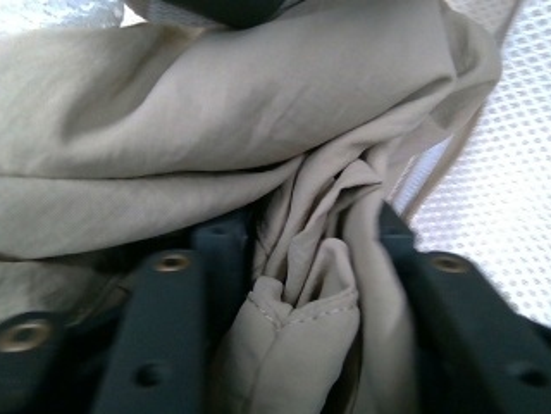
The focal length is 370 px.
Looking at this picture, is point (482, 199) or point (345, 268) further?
point (482, 199)

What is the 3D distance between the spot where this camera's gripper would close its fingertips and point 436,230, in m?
0.066

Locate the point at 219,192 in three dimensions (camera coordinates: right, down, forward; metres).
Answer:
(-0.013, -0.003, 0.084)

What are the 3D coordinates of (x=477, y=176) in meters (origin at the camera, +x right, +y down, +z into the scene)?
(0.084, -0.013, 0.158)

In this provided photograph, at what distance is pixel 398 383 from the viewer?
6.2 cm

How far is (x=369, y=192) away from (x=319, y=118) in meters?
0.023

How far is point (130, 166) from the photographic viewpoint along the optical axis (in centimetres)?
7.4

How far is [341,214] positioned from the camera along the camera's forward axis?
0.305 ft

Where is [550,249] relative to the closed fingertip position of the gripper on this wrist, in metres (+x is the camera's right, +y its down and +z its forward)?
(0.101, 0.010, 0.036)

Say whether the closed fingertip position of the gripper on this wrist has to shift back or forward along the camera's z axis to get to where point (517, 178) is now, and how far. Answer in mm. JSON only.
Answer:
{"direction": "forward", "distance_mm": 43}

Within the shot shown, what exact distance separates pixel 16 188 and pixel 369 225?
0.073 metres

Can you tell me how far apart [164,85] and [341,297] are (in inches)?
2.17

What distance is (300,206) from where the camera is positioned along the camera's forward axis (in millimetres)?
90

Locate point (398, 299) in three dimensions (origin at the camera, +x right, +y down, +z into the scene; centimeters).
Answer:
(2.3, 1.7, 7.1)

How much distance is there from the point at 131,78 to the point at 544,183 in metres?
0.162

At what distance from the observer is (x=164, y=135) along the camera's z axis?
73mm

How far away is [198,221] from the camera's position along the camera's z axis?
8.4cm

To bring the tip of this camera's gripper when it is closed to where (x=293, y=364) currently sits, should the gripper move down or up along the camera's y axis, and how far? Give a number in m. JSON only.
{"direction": "down", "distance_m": 0.022}

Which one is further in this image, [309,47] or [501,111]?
[501,111]

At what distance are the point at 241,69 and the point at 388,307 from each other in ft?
0.177

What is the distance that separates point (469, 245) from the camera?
14.5cm

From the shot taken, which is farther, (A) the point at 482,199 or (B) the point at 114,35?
(A) the point at 482,199

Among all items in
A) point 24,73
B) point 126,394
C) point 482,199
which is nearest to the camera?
point 126,394

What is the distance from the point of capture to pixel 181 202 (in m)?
0.080

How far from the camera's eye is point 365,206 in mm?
90

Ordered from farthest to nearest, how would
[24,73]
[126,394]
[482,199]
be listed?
[482,199]
[24,73]
[126,394]
